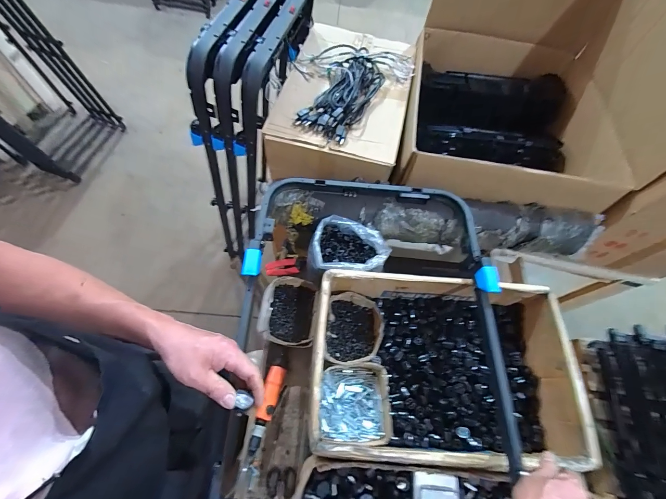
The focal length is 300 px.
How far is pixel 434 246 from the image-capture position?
1097mm

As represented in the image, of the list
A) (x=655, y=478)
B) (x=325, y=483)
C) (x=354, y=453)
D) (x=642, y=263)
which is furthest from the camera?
(x=655, y=478)

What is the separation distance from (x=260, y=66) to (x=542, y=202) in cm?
78.1

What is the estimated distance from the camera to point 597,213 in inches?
30.36

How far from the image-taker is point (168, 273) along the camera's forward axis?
5.255ft

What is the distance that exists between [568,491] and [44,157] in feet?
7.946

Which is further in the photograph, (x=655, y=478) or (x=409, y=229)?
(x=655, y=478)

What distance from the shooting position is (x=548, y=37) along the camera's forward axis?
0.959 metres

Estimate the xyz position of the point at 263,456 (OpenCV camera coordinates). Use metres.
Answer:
(-0.162, 0.478, 0.695)

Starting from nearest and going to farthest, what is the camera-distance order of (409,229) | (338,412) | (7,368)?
(7,368)
(338,412)
(409,229)

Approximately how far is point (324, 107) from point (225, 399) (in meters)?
0.725

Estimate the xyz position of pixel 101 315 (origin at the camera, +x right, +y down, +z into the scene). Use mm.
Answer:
(-307, 88, 399)

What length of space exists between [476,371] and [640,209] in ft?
1.790

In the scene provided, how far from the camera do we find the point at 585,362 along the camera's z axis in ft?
4.787

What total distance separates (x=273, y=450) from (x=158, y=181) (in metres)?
1.744

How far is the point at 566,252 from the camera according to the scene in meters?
0.822

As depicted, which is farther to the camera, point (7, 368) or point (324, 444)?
point (324, 444)

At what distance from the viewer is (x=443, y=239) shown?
768mm

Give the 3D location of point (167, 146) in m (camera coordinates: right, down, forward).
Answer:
(-1.075, -0.669, 1.957)

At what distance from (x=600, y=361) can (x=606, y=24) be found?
1.403m

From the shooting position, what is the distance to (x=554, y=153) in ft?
3.032

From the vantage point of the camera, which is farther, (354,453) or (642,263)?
(642,263)

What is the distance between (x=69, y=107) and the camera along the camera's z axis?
1.965m
